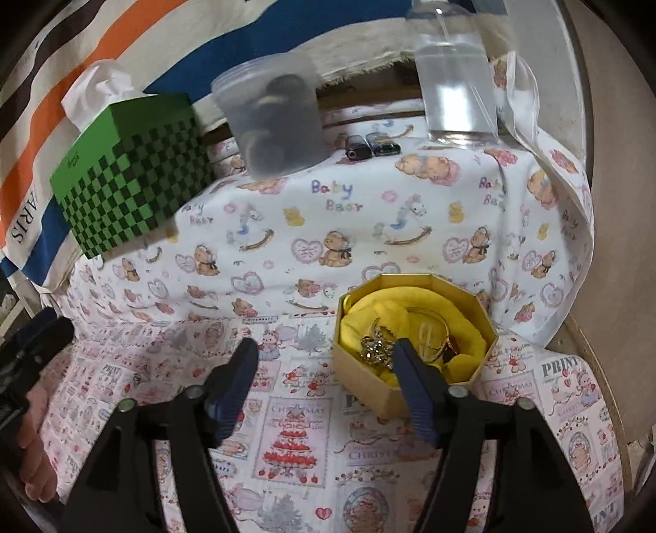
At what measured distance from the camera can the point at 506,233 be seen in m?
0.163

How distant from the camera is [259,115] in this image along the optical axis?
0.538 feet

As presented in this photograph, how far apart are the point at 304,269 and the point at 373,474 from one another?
17.7cm

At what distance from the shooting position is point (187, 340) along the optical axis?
10.47 inches

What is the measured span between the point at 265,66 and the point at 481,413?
0.768ft

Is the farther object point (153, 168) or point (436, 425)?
point (153, 168)

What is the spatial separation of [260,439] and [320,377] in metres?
0.072

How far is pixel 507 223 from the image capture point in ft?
0.519

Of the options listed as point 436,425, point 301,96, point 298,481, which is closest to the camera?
point 436,425

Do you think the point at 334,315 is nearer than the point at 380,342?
No

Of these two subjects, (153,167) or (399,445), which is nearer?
(399,445)

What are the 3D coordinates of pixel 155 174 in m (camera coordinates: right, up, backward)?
(-0.160, 0.095, -0.181)

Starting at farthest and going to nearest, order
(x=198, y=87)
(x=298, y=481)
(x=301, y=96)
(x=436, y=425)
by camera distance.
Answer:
(x=198, y=87) > (x=301, y=96) > (x=298, y=481) > (x=436, y=425)

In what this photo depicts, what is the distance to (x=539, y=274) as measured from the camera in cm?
19.8

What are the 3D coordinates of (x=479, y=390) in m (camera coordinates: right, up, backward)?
(0.118, -0.088, -0.152)

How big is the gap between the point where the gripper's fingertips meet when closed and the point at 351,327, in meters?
0.048

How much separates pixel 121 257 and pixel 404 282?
328mm

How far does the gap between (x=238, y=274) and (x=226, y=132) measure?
7.14 inches

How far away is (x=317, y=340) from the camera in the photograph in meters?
0.232

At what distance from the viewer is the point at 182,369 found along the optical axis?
0.231 metres

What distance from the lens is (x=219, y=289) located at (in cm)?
25.3

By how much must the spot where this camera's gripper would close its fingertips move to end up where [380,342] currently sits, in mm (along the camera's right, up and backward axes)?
(36, -9, -36)

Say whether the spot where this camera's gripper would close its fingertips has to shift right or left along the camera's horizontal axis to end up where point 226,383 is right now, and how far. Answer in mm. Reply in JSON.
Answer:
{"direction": "left", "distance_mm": 36}

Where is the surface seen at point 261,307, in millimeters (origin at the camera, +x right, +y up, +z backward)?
(-71, -34, -266)

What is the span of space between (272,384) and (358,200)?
16.6 cm

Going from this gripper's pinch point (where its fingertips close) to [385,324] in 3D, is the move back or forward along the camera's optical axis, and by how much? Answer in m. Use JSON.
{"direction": "forward", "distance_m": 0.067}

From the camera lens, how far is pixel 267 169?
195 mm
